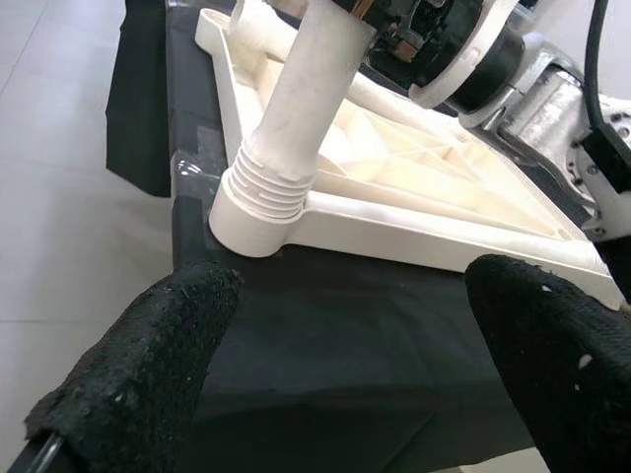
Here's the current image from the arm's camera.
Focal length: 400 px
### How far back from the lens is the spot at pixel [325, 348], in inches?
10.2

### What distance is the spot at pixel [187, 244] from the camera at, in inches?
10.4

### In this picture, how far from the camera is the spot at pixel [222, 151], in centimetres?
35.2

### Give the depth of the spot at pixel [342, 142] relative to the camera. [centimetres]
46.7

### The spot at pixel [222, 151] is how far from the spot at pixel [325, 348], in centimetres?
19.6

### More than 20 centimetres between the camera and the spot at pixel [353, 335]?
yep

